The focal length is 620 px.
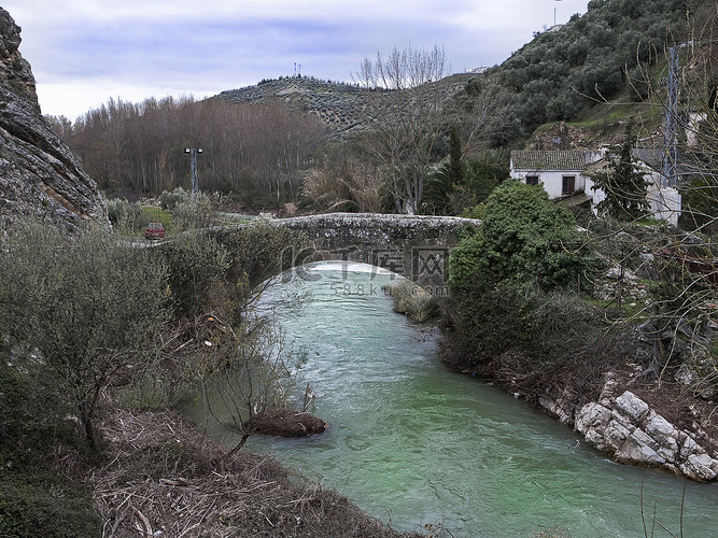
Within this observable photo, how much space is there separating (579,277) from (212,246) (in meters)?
8.03

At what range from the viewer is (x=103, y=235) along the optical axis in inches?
388

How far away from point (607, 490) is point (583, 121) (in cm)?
3096

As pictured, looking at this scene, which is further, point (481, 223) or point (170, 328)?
point (481, 223)

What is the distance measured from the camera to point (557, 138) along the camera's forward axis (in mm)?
35712

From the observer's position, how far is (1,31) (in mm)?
13139

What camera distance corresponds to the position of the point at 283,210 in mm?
41594

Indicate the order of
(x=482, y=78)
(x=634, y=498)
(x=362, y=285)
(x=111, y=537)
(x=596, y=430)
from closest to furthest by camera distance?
(x=111, y=537) < (x=634, y=498) < (x=596, y=430) < (x=362, y=285) < (x=482, y=78)

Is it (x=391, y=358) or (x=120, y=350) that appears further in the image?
(x=391, y=358)

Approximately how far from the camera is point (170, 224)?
1495 cm

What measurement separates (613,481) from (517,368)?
3.91 m

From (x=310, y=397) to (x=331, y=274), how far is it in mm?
10843

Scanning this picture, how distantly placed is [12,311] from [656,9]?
41.4 m

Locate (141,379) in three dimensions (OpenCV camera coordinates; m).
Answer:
(-3.56, 1.80, 10.22)

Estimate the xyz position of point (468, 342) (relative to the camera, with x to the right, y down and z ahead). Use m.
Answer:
(2.52, 1.69, 14.28)

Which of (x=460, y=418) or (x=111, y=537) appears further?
(x=460, y=418)

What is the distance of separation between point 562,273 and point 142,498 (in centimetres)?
973

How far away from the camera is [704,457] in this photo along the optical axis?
31.2 feet

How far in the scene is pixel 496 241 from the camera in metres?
14.5

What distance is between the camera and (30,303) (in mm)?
6580

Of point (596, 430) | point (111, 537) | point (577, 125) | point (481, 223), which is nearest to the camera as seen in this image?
point (111, 537)

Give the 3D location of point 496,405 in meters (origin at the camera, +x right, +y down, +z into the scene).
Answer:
(2.81, 2.78, 12.71)

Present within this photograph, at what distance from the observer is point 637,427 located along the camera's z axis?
10.3 metres
